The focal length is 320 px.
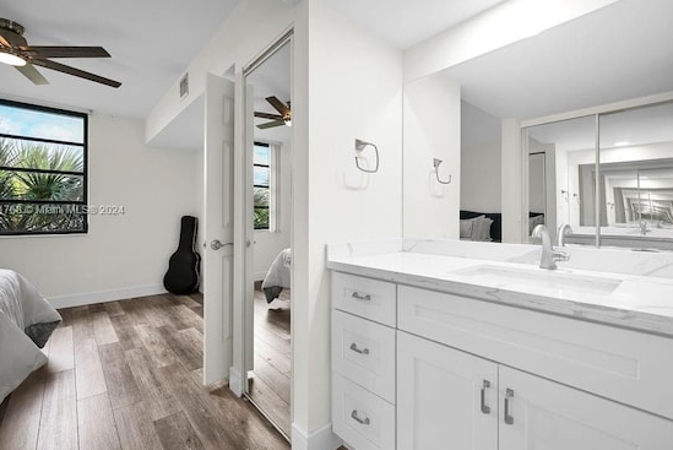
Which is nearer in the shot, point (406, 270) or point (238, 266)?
point (406, 270)

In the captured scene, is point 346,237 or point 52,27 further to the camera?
point 52,27

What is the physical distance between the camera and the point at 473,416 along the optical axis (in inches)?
40.2

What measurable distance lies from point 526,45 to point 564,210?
750mm

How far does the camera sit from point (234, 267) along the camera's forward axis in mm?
2145

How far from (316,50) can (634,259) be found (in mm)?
1572

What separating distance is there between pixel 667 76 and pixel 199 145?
15.7 ft

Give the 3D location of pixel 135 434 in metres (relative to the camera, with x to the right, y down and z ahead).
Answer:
(-1.01, 1.06, 1.77)

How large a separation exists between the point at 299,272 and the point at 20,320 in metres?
2.30

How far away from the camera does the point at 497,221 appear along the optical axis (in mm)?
1618

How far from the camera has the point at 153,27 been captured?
2377mm

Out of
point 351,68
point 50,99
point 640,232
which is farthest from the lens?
point 50,99

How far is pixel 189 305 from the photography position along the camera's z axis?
419cm

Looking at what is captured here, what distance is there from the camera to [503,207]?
5.24 feet

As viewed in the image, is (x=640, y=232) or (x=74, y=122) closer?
(x=640, y=232)

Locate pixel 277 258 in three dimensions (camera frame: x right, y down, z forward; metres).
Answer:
(-0.41, 0.23, 2.37)

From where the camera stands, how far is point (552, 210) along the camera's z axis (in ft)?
4.64

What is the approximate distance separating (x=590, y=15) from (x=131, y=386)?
3166 mm

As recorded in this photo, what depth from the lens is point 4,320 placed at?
204 centimetres

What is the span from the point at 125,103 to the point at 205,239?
3025 millimetres

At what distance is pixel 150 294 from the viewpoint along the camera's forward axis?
4.79m

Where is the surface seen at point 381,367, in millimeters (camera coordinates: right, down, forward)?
(188, 569, 1321)

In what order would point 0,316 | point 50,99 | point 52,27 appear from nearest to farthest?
1. point 0,316
2. point 52,27
3. point 50,99
